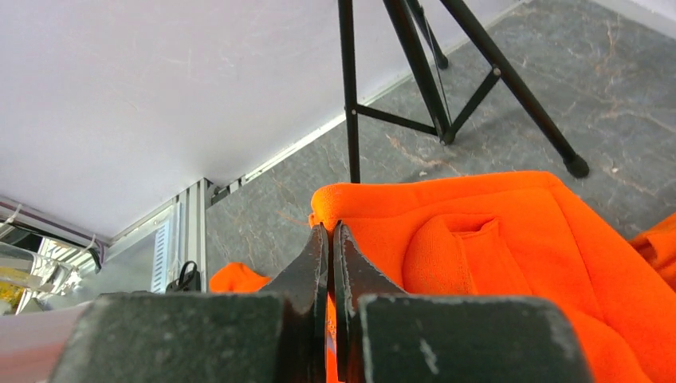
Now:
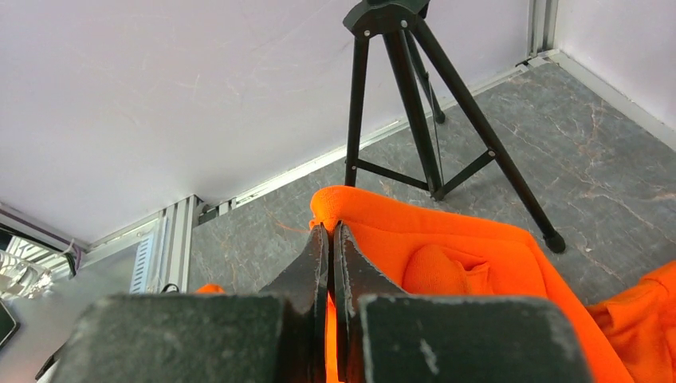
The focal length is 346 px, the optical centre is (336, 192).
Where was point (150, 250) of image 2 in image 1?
[167, 236]
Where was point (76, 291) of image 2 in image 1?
[103, 284]
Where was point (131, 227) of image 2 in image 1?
[148, 216]
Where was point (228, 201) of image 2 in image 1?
[238, 179]
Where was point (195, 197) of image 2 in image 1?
[205, 180]
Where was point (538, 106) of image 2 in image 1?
[547, 34]
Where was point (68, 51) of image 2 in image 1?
[58, 38]
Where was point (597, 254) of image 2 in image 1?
[625, 173]
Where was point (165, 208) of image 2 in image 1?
[178, 195]
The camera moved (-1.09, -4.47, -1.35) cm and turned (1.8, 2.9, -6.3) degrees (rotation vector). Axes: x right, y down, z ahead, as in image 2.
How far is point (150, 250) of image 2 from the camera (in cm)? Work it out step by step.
In image 1: (167, 236)
Lens distortion: small
With the camera's turn undone = (167, 236) rotated by (-1.8, -2.9, 6.3) degrees = (140, 228)
Disparity in y = 228 - 250 = -22 px
Pixels from centre = 228 - 192 = 36 px
Depth = (focal length * move down - pixels from centre * move ahead) / disparity = (346 * (-4.47) - 36 * (-1.35)) / (-22) = (-1546.62 - (-48.6)) / (-22) = -1498.02 / (-22) = 68.1 cm
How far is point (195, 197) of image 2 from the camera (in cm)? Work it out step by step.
In image 1: (205, 180)
Lens distortion: small
With the camera's turn undone = (205, 180) rotated by (-1.8, -2.9, 6.3) degrees = (186, 175)
Disparity in y = 175 - 197 = -22 px
Pixels from centre = 175 - 192 = -17 px
Depth = (focal length * move down - pixels from centre * move ahead) / disparity = (346 * (-4.47) - (-17) * (-1.35)) / (-22) = (-1546.62 - 22.95) / (-22) = -1569.57 / (-22) = 71.3 cm
